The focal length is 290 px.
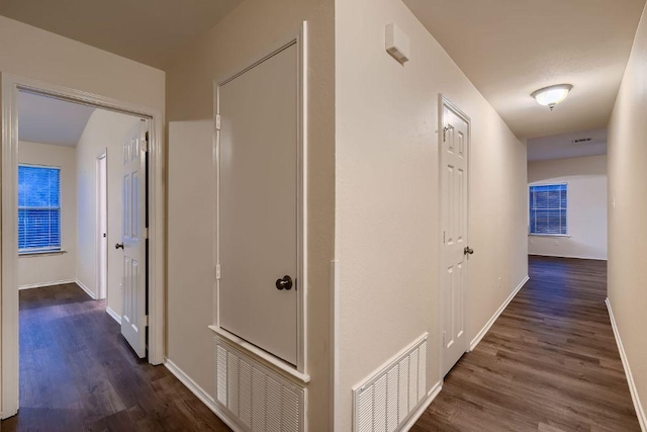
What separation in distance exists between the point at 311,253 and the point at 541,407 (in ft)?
6.54

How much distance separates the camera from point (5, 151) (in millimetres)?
1818

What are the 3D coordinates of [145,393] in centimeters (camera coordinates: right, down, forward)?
(-130, 129, 212)

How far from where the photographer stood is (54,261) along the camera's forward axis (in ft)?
17.5

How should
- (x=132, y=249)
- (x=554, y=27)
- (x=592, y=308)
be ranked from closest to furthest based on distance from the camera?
(x=554, y=27) → (x=132, y=249) → (x=592, y=308)

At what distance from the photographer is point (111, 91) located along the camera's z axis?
2232mm

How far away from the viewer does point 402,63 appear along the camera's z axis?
1.66 metres

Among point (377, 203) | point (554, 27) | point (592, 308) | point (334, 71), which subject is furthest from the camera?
point (592, 308)

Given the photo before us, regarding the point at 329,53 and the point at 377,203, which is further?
the point at 377,203

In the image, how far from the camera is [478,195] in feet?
9.48

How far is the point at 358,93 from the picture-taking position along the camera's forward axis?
1346 millimetres

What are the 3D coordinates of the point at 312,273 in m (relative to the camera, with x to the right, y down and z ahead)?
(-0.05, 0.26, 1.33)

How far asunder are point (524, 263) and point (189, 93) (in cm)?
574

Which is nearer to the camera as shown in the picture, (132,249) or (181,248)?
(181,248)

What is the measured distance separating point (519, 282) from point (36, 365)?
6176 mm

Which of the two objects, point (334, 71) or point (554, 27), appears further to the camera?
point (554, 27)

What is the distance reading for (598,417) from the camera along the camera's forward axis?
187cm

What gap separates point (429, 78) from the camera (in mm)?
1957

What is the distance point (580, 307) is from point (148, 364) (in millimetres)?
5236

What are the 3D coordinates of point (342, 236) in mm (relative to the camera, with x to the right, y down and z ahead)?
(82, 88, 1274)

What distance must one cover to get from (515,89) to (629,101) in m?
0.84

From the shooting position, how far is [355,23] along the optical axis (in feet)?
4.33

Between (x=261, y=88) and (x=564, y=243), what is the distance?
378 inches
